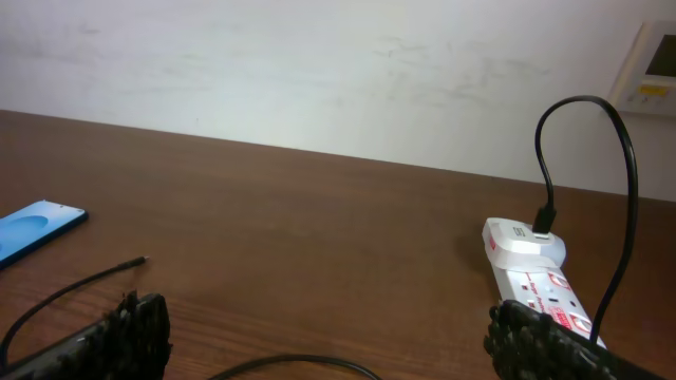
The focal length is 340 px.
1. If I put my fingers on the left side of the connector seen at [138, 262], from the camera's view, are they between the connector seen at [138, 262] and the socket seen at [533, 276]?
no
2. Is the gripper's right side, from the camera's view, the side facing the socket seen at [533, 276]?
yes
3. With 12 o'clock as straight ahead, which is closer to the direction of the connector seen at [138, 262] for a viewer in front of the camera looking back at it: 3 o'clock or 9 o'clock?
3 o'clock
